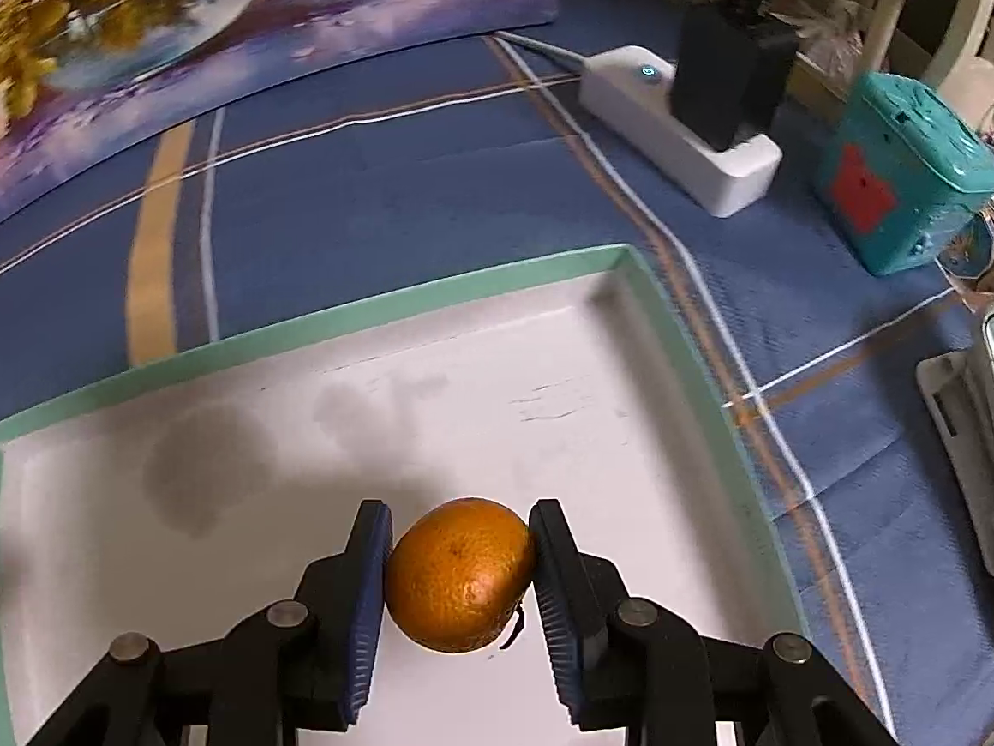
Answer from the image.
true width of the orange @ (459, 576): 3 centimetres
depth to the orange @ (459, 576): 10 centimetres
